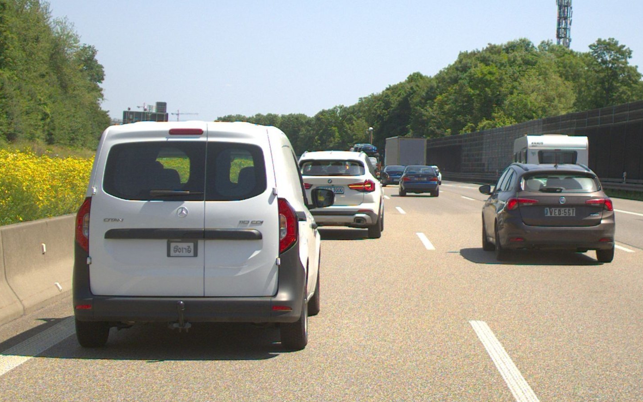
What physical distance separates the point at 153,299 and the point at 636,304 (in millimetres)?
7610

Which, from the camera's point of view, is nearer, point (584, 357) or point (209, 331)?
point (209, 331)

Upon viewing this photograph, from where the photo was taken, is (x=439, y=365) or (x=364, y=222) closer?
(x=439, y=365)

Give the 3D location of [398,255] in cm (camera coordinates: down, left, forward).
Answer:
(88, -125, 2496)

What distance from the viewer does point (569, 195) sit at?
21697mm

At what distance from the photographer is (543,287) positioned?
18.9 metres

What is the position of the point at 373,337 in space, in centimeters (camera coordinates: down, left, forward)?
(118, -45, 1336)

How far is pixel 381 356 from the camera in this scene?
12.1 m

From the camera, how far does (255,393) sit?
10251 mm

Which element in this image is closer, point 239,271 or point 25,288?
point 239,271

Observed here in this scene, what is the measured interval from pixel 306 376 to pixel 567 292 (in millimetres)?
7697

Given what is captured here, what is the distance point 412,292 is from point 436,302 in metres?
1.34

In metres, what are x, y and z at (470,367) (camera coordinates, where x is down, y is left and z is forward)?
(1.24, -1.12, 11.52)

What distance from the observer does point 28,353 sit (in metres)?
12.1

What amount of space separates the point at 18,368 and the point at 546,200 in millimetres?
11929

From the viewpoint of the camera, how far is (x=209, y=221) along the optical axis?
10743mm

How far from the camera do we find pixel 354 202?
92.0 ft

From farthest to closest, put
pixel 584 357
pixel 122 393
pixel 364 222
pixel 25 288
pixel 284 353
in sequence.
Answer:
pixel 364 222
pixel 25 288
pixel 584 357
pixel 284 353
pixel 122 393

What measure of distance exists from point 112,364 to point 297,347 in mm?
1489

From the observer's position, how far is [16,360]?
11.8m

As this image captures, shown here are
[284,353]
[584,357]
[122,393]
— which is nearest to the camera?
[122,393]

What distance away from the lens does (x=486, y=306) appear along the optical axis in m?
16.2

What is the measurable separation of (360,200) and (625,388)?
17.7m
